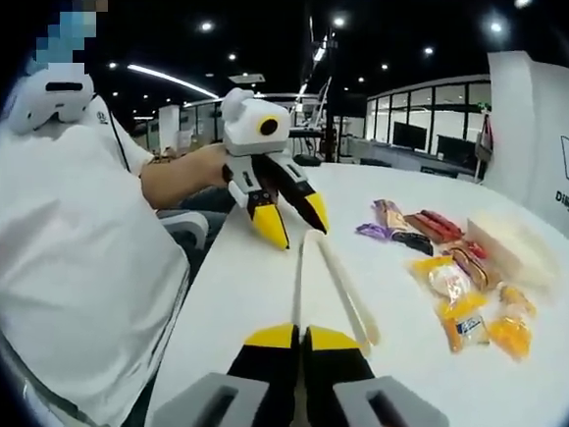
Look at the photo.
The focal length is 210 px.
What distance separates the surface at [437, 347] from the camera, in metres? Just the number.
0.085
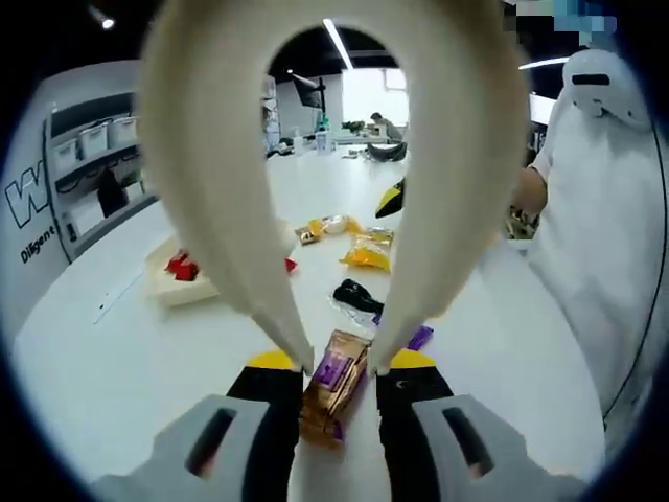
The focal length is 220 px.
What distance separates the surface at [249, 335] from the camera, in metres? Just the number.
0.164
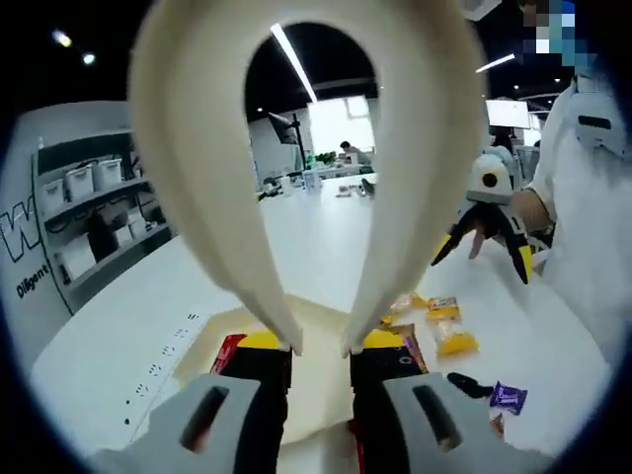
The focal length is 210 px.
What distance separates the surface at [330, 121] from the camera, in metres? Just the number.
4.567
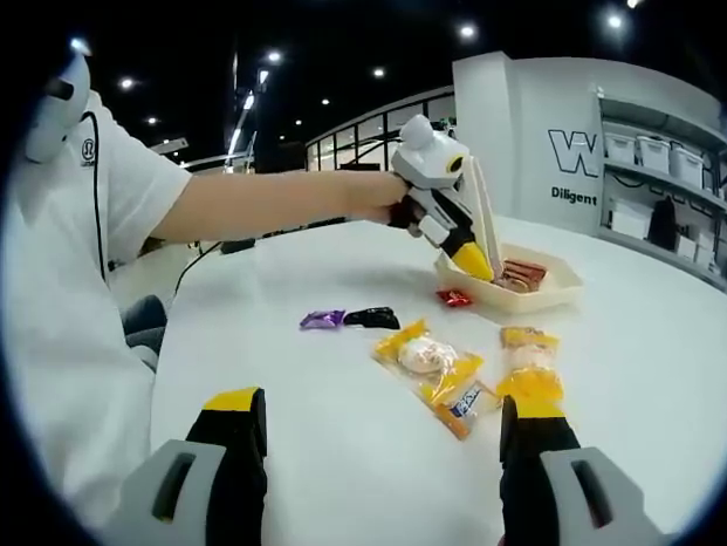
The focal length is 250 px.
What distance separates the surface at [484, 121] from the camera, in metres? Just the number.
2.075
